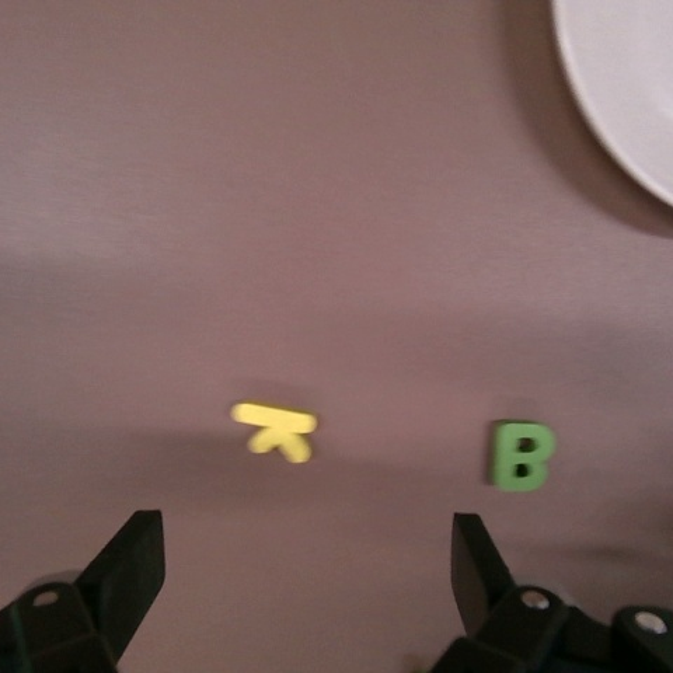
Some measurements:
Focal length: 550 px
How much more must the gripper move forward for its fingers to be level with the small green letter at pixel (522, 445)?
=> 83mm
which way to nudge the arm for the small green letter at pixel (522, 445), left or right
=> Right
